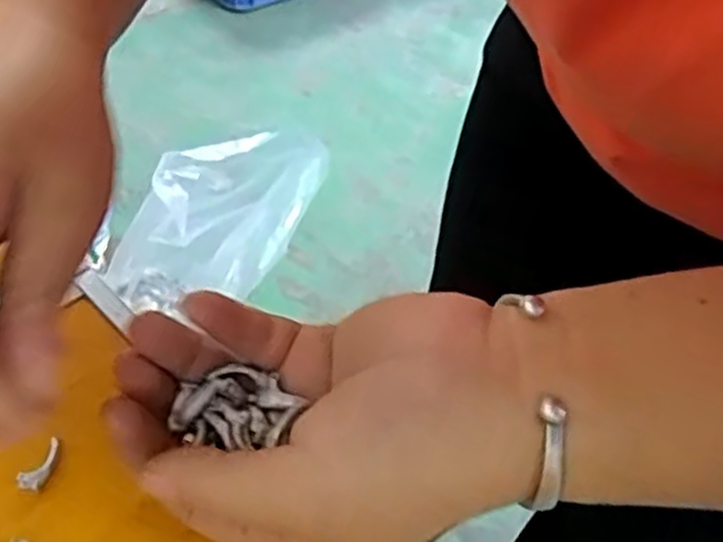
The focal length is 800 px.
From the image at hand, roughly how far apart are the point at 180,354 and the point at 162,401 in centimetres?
1.5

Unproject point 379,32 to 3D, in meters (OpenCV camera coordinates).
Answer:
(0.031, -0.501, 1.670)

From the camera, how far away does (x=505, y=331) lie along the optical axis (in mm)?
220

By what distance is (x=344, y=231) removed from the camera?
50.77 inches

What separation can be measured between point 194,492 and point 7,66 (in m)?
0.129

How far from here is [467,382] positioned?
0.676 feet

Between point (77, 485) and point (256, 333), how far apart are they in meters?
0.081

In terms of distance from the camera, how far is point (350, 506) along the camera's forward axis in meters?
0.194

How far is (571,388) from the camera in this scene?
20.4cm

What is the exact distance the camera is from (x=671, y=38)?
0.746 ft

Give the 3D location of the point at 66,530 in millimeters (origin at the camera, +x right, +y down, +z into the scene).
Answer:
(-95, 83, 248)

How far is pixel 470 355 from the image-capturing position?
0.213 meters

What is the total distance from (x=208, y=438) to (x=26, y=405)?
0.057 m

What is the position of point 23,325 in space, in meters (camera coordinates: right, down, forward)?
(-0.089, 0.014, 0.201)

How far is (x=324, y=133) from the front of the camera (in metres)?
1.444

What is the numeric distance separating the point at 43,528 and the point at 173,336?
7.6cm

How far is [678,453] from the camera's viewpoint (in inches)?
7.96

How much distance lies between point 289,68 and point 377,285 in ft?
1.754
